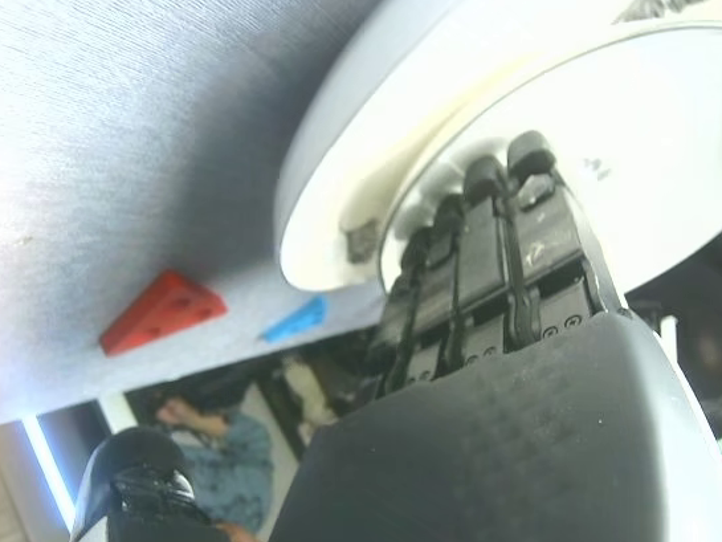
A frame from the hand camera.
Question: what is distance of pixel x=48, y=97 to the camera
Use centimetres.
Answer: 8.6

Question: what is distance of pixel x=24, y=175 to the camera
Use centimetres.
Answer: 9.8

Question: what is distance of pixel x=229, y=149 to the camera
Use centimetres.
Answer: 12.3

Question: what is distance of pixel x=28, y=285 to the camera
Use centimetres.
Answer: 13.1

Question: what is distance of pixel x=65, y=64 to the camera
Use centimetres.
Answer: 8.2

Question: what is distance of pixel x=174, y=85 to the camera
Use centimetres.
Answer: 9.8

